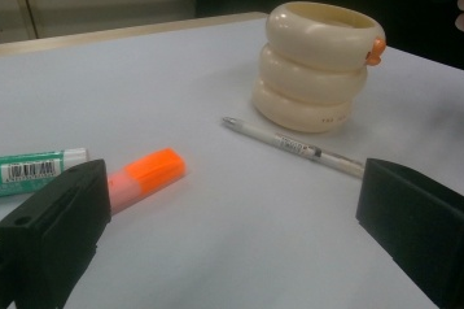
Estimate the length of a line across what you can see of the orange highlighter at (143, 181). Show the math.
Actual span ≈ 2.5 cm
Opposite edges: (133, 162), (150, 193)
Apparent span = √((150 − 133)² + (193 − 162)²) = 35 px
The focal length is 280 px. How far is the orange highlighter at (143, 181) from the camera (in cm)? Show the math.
Distance = focal length × actual span / apparent span = 280 × 2.5 / 35 = 20.0 cm
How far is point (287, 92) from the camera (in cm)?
25.4
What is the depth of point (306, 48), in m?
0.224
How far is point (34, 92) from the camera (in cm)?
28.1
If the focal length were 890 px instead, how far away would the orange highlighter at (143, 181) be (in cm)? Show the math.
Distance = focal length × actual span / apparent span = 890 × 2.5 / 35 = 63.6 cm
